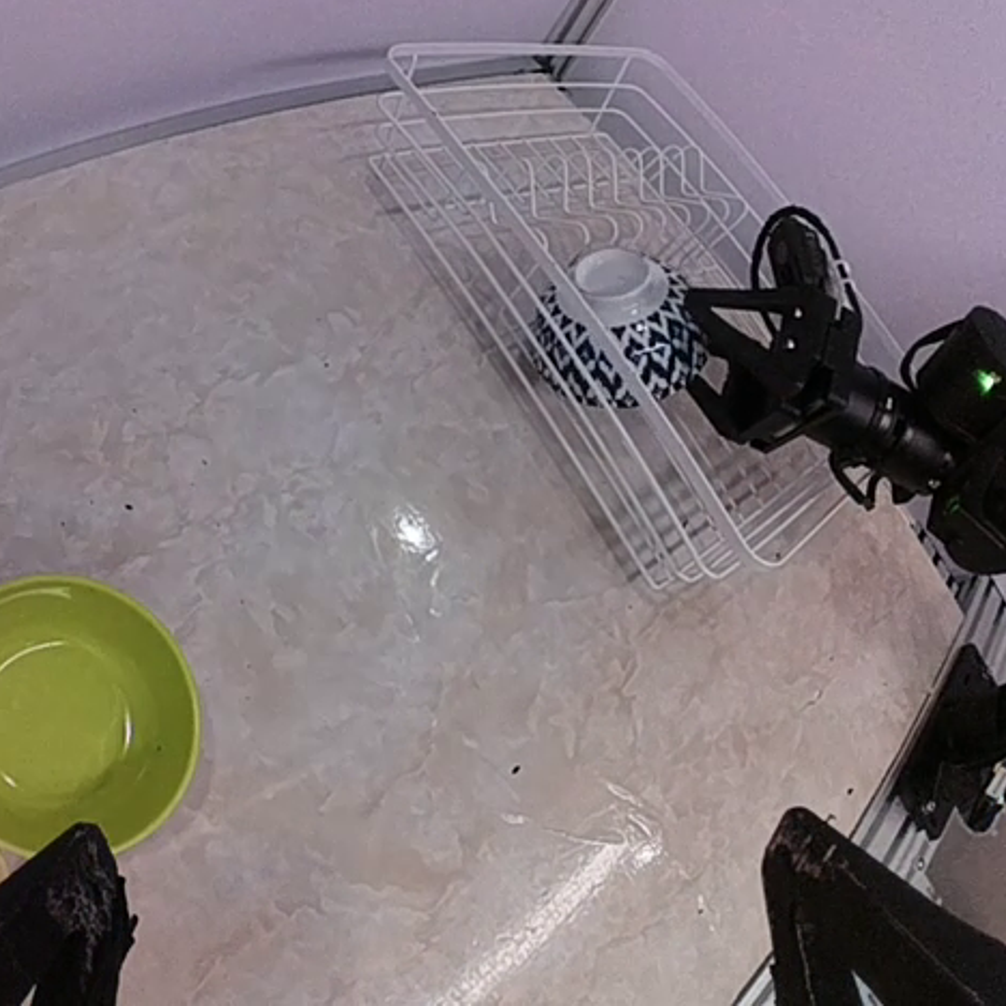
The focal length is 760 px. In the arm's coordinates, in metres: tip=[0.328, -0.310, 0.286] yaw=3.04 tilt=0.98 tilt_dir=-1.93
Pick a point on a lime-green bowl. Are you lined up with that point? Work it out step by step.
Lime-green bowl: pixel (56, 688)
Spot straight below the gripper: (229, 854)
Error right in the image ≈ -0.084 m
Error up in the image ≈ 0.064 m
Image right, in the arm's axes = (cos(yaw), sin(yaw)) = (cos(3.04), sin(3.04)) = (-0.995, 0.101)
Image up, in the arm's axes = (-sin(yaw), cos(yaw)) = (-0.101, -0.995)
Move = error right * image right + error up * image up = -0.084 * (-0.995, 0.101) + 0.064 * (-0.101, -0.995) = (0.077, -0.072) m
New position = tip + move = (0.328, -0.310) + (0.077, -0.072) = (0.405, -0.382) m
Length of the move = sqrt(0.077^2 + (-0.072)^2) = 0.105 m
Lined up (within 0.02 m)? 0.105 >= 0.02, so no
